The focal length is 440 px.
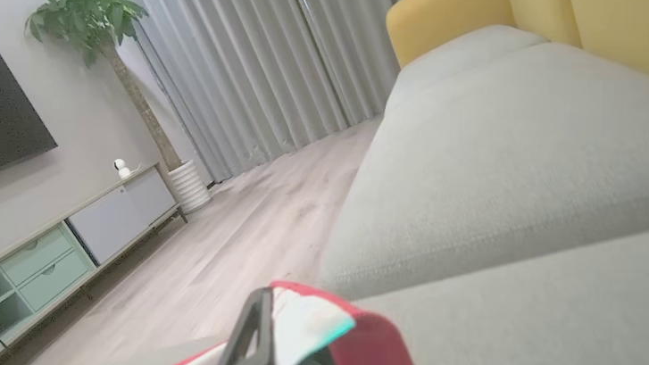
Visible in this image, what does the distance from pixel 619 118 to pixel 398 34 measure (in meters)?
2.232

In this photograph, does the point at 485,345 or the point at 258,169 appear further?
the point at 258,169

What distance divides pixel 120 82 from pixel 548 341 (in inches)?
144.65

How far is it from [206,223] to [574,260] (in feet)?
8.670

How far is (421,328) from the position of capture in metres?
0.343

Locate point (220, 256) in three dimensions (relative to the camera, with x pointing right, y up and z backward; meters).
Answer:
(-0.497, -0.352, -2.061)

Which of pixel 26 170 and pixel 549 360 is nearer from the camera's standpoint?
pixel 549 360

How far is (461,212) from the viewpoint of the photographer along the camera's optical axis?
58.2cm

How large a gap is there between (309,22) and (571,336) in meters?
3.586

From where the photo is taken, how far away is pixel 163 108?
3.812 m

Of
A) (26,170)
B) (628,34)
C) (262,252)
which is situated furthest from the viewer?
(26,170)

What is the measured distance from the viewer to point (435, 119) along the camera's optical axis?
1024mm

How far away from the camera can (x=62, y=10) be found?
2946mm

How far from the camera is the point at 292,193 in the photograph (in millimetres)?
2605

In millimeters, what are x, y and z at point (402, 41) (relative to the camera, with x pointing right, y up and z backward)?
(427, 780, -2741)

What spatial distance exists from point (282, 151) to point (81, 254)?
2094 millimetres

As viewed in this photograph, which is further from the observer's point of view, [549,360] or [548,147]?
[548,147]

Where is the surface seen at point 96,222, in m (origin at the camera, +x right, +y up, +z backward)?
(-1.301, -0.217, -2.395)

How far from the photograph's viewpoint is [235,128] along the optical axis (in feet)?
13.123

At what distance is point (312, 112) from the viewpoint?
3.815 meters

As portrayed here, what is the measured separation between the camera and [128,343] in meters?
1.535

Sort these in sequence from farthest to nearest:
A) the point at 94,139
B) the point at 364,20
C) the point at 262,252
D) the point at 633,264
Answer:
the point at 364,20, the point at 94,139, the point at 262,252, the point at 633,264

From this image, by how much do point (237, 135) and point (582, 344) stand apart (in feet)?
12.780
